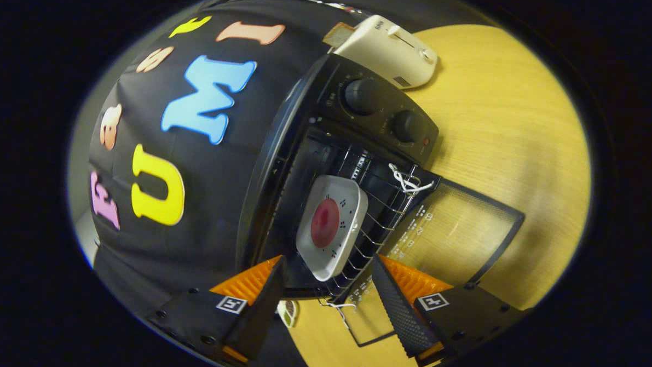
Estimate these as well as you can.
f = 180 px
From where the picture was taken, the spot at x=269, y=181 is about 13.6cm away.
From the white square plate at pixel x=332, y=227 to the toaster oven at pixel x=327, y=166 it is 15.2cm.
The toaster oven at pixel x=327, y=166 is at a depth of 34.3cm.
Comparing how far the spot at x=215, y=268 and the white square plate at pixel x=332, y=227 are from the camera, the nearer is the white square plate at pixel x=332, y=227.
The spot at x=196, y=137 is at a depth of 48.6cm.
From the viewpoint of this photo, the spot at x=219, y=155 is 53.2cm away.
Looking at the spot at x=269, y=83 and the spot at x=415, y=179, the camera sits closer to the spot at x=415, y=179.
